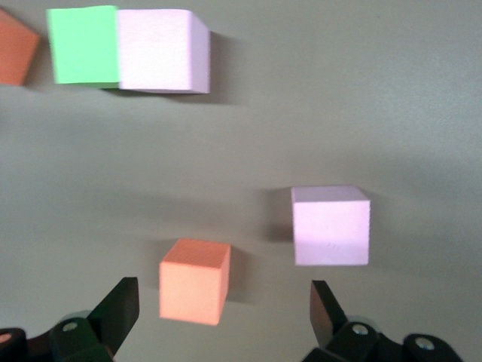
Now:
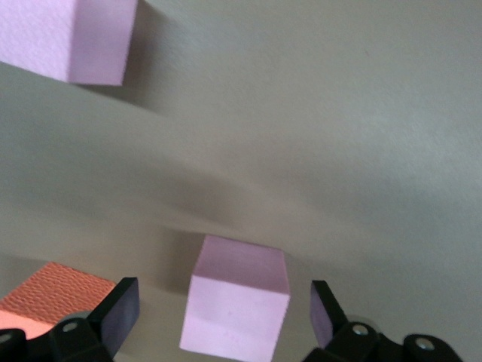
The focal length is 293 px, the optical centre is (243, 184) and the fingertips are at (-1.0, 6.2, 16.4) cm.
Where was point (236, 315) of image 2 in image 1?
[332, 227]
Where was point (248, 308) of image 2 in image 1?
[340, 218]
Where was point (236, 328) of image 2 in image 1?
[335, 238]
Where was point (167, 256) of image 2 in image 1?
[265, 212]
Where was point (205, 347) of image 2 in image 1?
[314, 259]
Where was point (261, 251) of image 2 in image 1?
[337, 187]
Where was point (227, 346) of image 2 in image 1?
[330, 255]
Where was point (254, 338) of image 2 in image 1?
[351, 242]
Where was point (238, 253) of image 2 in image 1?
[320, 190]
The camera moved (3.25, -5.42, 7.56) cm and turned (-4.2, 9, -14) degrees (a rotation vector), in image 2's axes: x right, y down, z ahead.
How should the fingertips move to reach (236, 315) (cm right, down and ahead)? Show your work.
In image 1: (332, 227)
Lens distortion: small
Without the rotation = (332, 227) rotated by (4.2, -9, 14) degrees = (274, 218)
Parallax in y = 218 − 315 = -97 px
Pixels from centre = 218 − 184 = 34 px
Depth = (focal length × move down − pixels from centre × move ahead) ÷ parallax = (293 × (-5.42) − 34 × 7.56) ÷ (-97) = (-1588.06 − 257.04) ÷ (-97) = -1845.1 ÷ (-97) = 19.0 cm
Right of the camera = (x − centre x) × depth ÷ focal length = (236 − 243) × 19.0 ÷ 293 = -0.5 cm
Down from the camera = (y − centre y) × depth ÷ focal length = (315 − 184) × 19.0 ÷ 293 = 8.5 cm
Offset = (right, down, depth) − fingertips = (-0.5, 8.5, 19.0) − (-1.0, 6.2, 16.4) = (0.5, 2.3, 2.6) cm
Would closing now pinch that exact spot? no
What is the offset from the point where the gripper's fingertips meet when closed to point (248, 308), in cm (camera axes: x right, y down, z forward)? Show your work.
In image 1: (340, 218)
Lens distortion: small
Without the rotation = (340, 218) rotated by (4.2, -9, 14) degrees = (283, 212)
Parallax in y = 212 − 308 = -96 px
Pixels from centre = 212 − 184 = 28 px
Depth = (focal length × move down − pixels from centre × move ahead) ÷ parallax = (293 × (-5.42) − 28 × 7.56) ÷ (-96) = (-1588.06 − 211.68) ÷ (-96) = -1799.74 ÷ (-96) = 18.7 cm
Right of the camera = (x − centre x) × depth ÷ focal length = (248 − 243) × 18.7 ÷ 293 = 0.3 cm
Down from the camera = (y − centre y) × depth ÷ focal length = (308 − 184) × 18.7 ÷ 293 = 7.9 cm
Offset = (right, down, depth) − fingertips = (0.3, 7.9, 18.7) − (-1.0, 6.2, 16.4) = (1.3, 1.7, 2.3) cm
Would closing now pinch that exact spot? no
